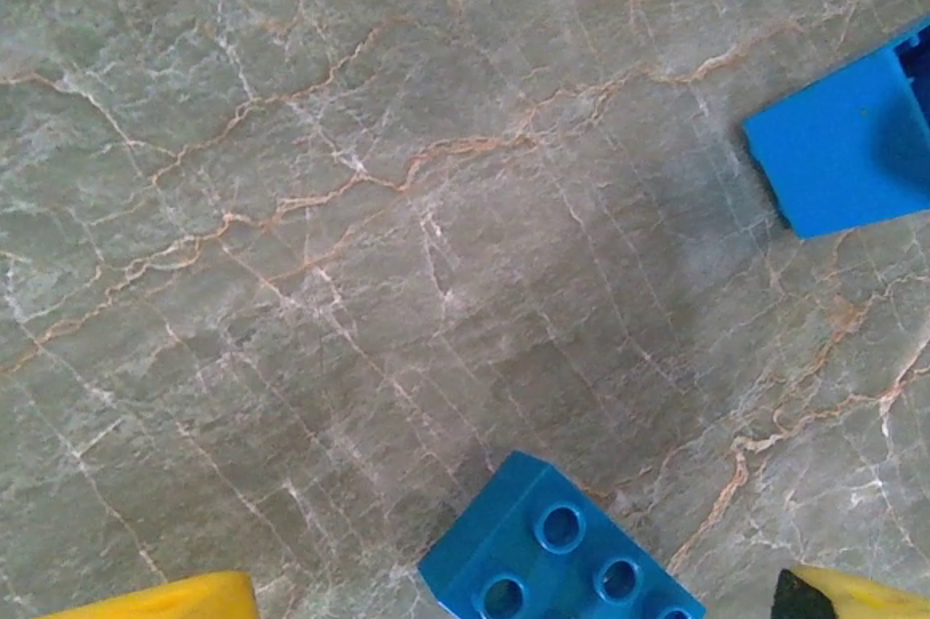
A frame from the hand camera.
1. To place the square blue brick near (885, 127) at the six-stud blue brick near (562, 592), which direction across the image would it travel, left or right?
left
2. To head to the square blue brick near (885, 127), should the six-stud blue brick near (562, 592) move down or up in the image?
up
